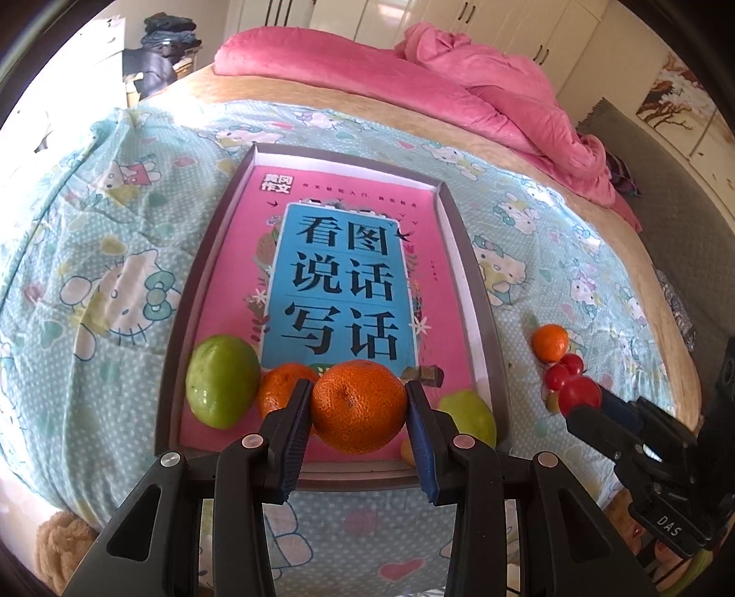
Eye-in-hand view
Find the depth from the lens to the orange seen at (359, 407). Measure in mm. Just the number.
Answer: 98
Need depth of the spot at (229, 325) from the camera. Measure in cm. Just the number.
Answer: 18.2
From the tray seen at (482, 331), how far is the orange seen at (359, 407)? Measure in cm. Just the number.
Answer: 15.9
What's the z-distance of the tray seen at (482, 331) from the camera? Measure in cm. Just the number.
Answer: 22.0
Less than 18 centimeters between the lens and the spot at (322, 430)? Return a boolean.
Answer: True
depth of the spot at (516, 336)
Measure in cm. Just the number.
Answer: 26.3
